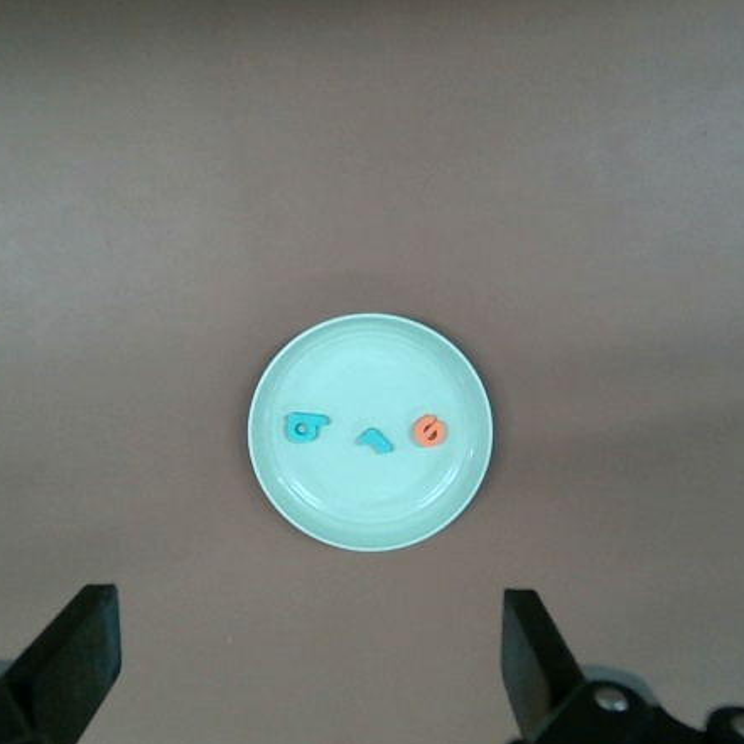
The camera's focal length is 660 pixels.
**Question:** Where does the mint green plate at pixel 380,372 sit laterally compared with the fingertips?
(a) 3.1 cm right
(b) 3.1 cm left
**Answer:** (a) 3.1 cm right

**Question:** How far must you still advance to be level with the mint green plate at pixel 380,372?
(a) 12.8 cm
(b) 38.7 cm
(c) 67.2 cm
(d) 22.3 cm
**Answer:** (b) 38.7 cm

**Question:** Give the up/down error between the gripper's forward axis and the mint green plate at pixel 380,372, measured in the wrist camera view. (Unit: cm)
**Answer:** 1.0 cm up

